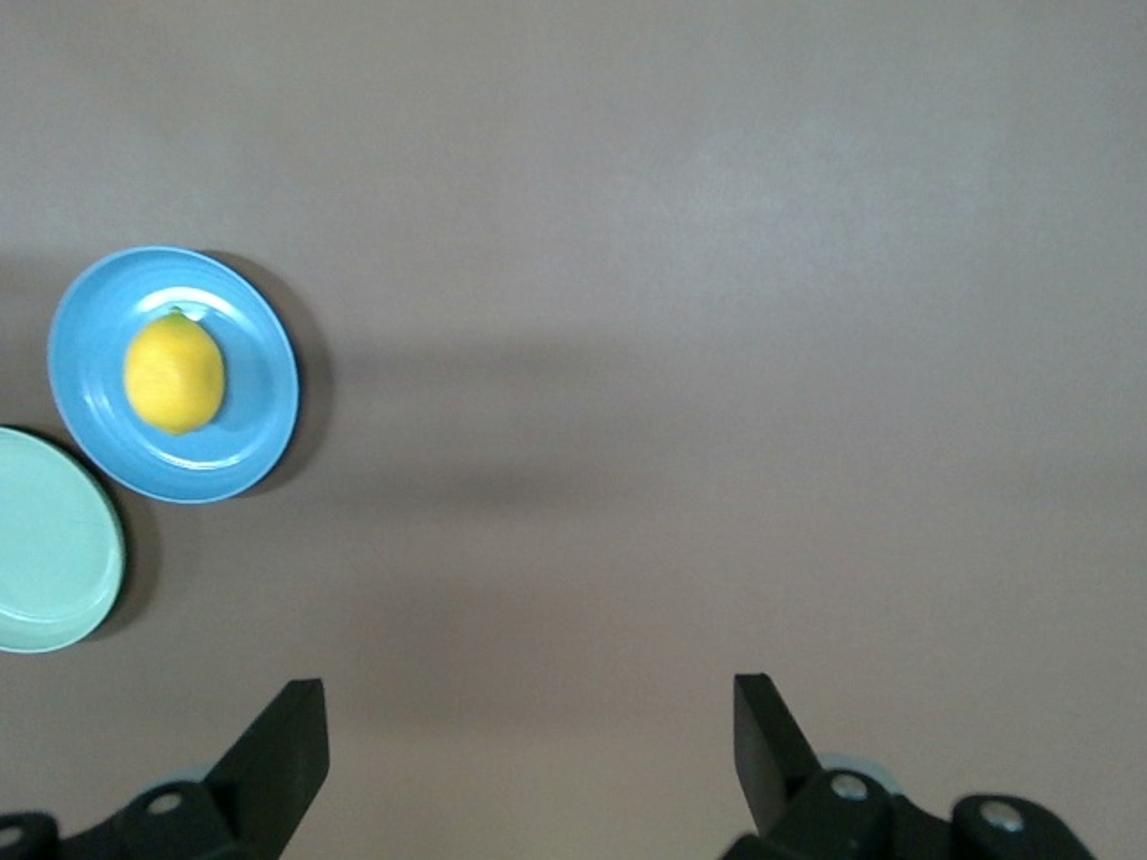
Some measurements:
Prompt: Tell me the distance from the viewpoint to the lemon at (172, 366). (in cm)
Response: 48.4 cm.

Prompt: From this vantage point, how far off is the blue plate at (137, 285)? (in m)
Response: 0.522 m.

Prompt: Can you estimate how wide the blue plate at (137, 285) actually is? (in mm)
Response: 196 mm.

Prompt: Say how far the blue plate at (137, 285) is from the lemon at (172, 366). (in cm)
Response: 9.0 cm.

